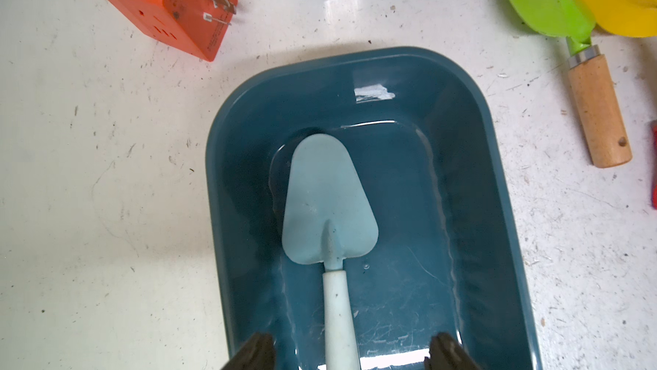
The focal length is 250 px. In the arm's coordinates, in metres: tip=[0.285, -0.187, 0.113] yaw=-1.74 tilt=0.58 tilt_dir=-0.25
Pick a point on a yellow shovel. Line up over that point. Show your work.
Yellow shovel: at (633, 10)
Going straight down, the gripper lands at: (345, 291)
Gap right in the image ≈ 0.232 m
Gap up in the image ≈ 0.206 m
Image right, in the arm's axes = (cos(yaw), sin(yaw)) = (cos(-1.74), sin(-1.74)) = (-0.168, -0.986)
Image up, in the arm's axes = (-sin(yaw), cos(yaw)) = (0.986, -0.168)
Move = gap right · image right + gap up · image up = 0.232 · (-0.168, -0.986) + 0.206 · (0.986, -0.168) = (0.164, -0.263) m
Target = tip + move = (0.285, -0.187) + (0.164, -0.263) = (0.449, -0.450) m
Distance to move = √(0.164² + (-0.263)²) = 0.310 m
Lined up before moving (within 0.02 m)? 0.310 ≥ 0.02, so no
